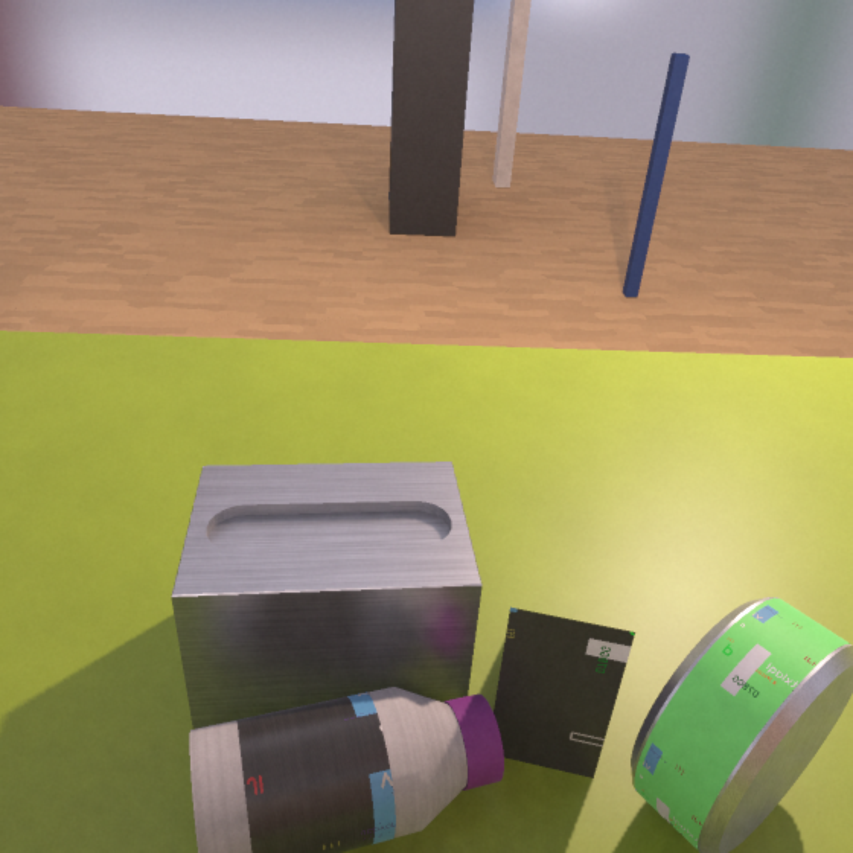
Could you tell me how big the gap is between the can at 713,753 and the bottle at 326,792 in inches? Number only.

1.7

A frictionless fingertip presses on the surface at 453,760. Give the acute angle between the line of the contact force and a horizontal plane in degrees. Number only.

35

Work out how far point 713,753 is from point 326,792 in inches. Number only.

4.6

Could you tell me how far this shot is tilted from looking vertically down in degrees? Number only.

58

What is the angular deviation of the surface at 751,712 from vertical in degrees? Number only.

52

